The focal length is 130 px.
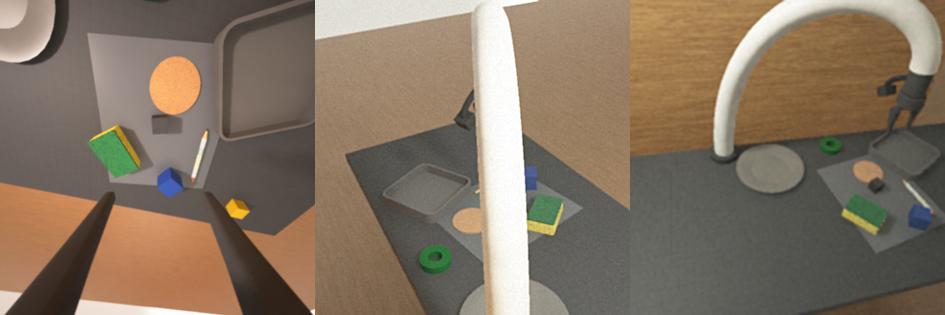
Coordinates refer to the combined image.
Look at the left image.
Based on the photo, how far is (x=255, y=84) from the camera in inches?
9.77

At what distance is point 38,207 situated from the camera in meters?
1.382

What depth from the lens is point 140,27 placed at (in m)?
0.218

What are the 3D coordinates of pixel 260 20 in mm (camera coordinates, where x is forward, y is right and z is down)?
(205, 156, -207)

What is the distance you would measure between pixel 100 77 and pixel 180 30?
0.159 m

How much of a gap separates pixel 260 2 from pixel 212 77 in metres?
0.107

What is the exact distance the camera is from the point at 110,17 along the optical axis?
0.699 ft

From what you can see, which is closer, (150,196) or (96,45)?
(96,45)

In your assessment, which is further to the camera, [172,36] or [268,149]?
[268,149]

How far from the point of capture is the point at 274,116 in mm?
275

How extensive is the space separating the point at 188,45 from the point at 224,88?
9.8cm

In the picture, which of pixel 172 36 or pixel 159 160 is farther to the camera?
pixel 159 160

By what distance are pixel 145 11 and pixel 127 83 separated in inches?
4.08

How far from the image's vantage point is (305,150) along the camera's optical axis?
31.5 centimetres

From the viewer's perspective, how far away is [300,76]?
0.240 meters

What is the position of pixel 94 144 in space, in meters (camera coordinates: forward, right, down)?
(0.278, -0.134, -0.025)

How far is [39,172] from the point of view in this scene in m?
0.366
